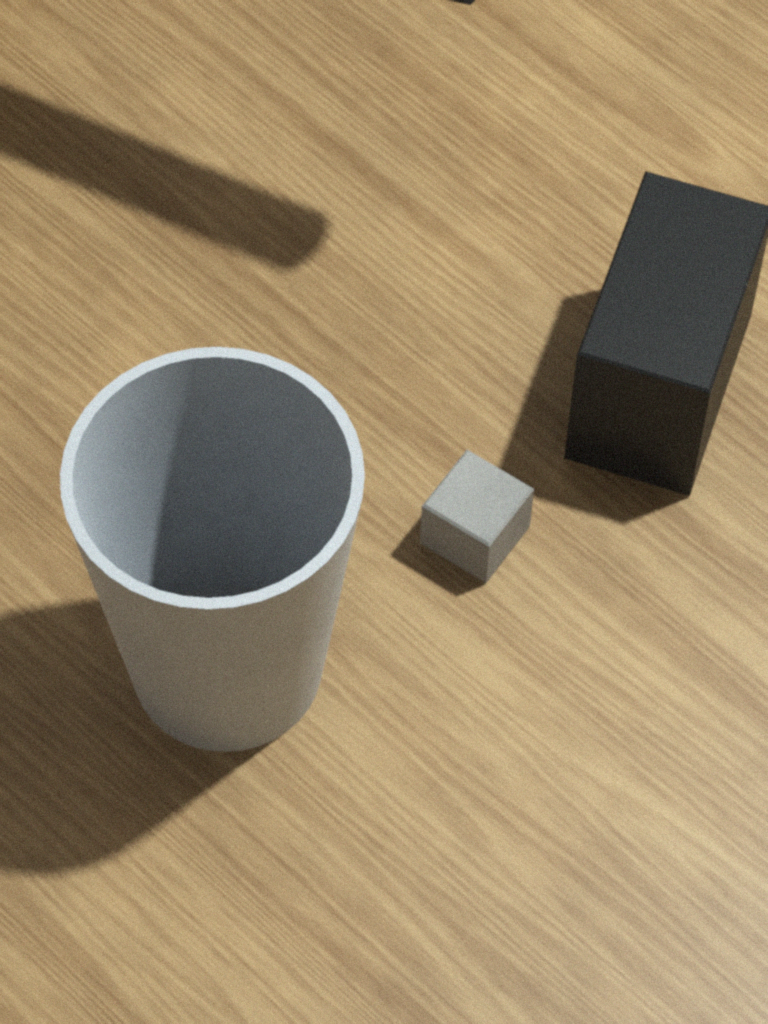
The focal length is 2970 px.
Q: Estimate depth: the surface at (x=134, y=445). Use millimeters. Roughly is fine. Answer in JSON.
A: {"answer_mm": 762}
Q: How far is the box @ (x=666, y=332) from where the picture was taken? Use millimeters. Roughly is fine. Answer in JSON.
A: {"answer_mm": 808}
Q: Using depth, how far is the surface at (x=218, y=390) from the box @ (x=666, y=332)? Use millimeters. Roughly is fine. Answer in JSON.
A: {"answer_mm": 131}
Q: Find the distance between the cup @ (x=213, y=521) and the camera. Use millimeters. Roughly is fine. Answer in JSON.
A: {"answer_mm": 803}
